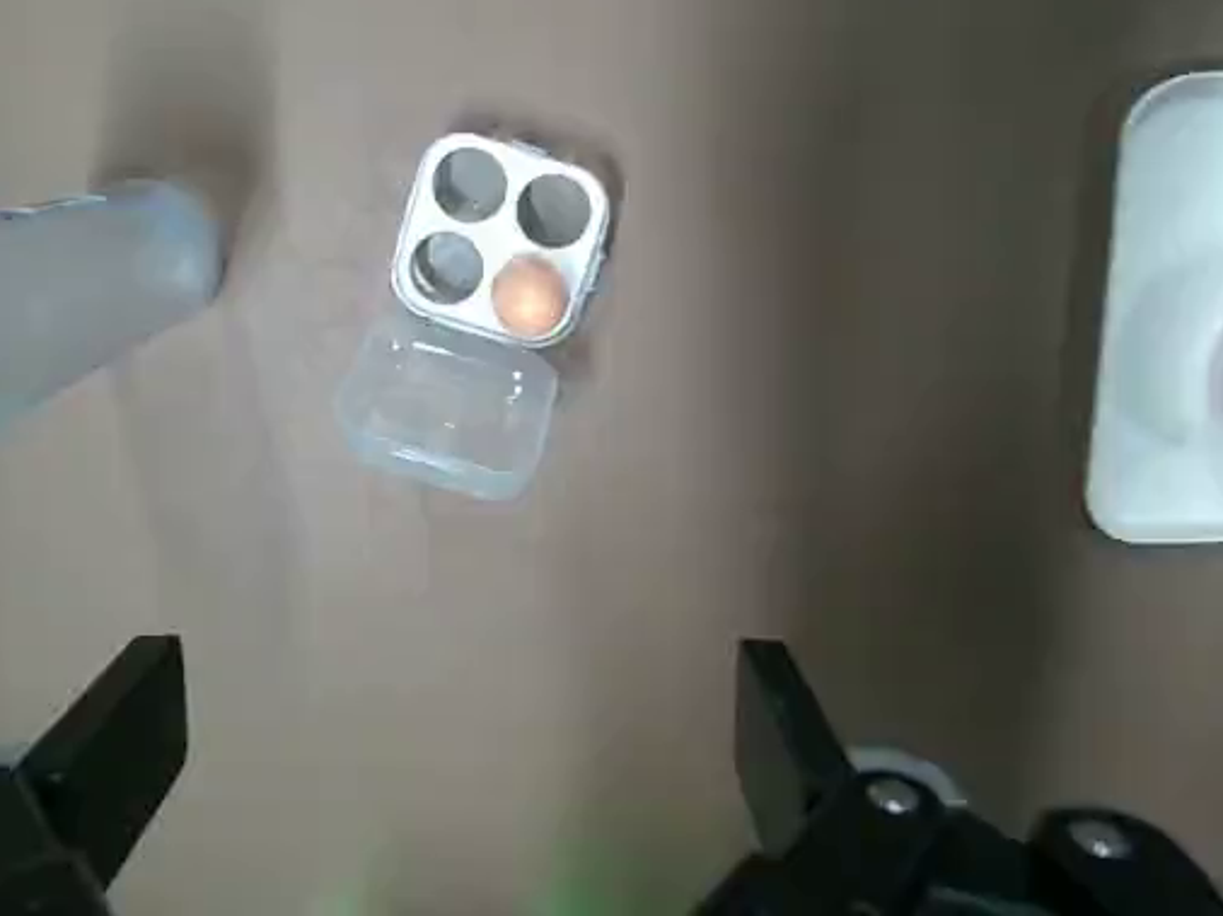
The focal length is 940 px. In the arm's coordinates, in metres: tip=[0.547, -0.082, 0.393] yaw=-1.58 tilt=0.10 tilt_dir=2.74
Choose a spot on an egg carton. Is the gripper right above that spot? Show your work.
Egg carton: at (494, 201)
Going straight down, the gripper lands at: (537, 301)
Error right in the image ~ -0.025 m
Error up in the image ~ 0.050 m
Image right, in the arm's axes = (cos(yaw), sin(yaw)) = (cos(-1.58), sin(-1.58)) = (-0.009, -1.000)
Image up, in the arm's axes = (-sin(yaw), cos(yaw)) = (1.000, -0.009)
Move = error right * image right + error up * image up = -0.025 * (-0.009, -1.000) + 0.050 * (1.000, -0.009) = (0.050, 0.025) m
New position = tip + move = (0.547, -0.082) + (0.050, 0.025) = (0.597, -0.057) m
Distance to move = sqrt(0.050**2 + 0.025**2) = 0.056 m
Lined up (within 0.02 m)? 0.056 >= 0.02, so no
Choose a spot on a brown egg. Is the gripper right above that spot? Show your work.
Brown egg: at (525, 288)
Going straight down, the gripper lands at: (537, 301)
Error right in the image ~ -0.006 m
Error up in the image ~ 0.006 m
Image right, in the arm's axes = (cos(yaw), sin(yaw)) = (cos(-1.58), sin(-1.58)) = (-0.009, -1.000)
Image up, in the arm's axes = (-sin(yaw), cos(yaw)) = (1.000, -0.009)
Move = error right * image right + error up * image up = -0.006 * (-0.009, -1.000) + 0.006 * (1.000, -0.009) = (0.006, 0.006) m
New position = tip + move = (0.547, -0.082) + (0.006, 0.006) = (0.553, -0.076) m
Distance to move = sqrt(0.006**2 + 0.006**2) = 0.008 m
Lined up (within 0.02 m)? 0.008 < 0.02, so yes
